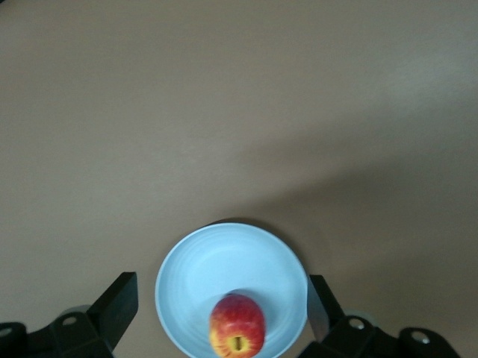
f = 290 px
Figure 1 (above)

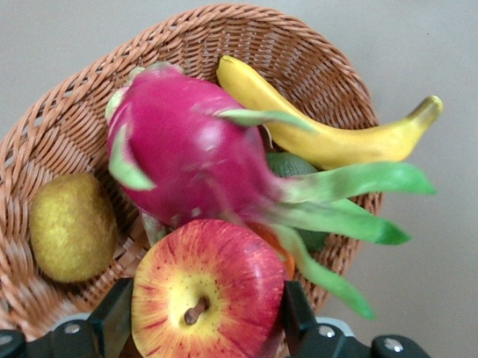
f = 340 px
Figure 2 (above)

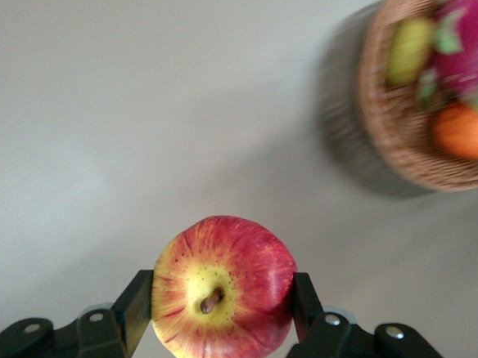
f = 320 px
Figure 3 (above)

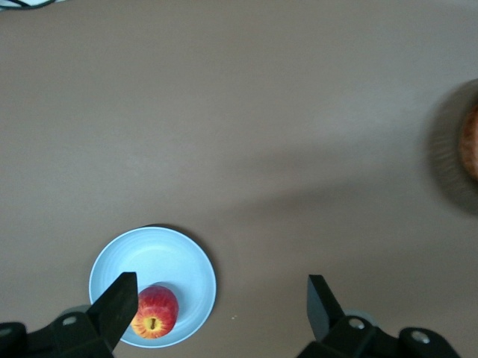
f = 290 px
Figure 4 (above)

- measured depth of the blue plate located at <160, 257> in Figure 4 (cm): 47.6
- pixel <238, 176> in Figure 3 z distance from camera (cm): 36.5
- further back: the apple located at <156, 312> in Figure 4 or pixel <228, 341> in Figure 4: pixel <228, 341> in Figure 4
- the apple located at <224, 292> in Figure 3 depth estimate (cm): 13.6
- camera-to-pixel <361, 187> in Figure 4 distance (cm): 49.8
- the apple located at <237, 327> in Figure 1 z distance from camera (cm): 33.8
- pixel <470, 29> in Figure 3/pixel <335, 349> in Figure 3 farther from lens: pixel <470, 29> in Figure 3
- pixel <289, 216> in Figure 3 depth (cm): 38.1
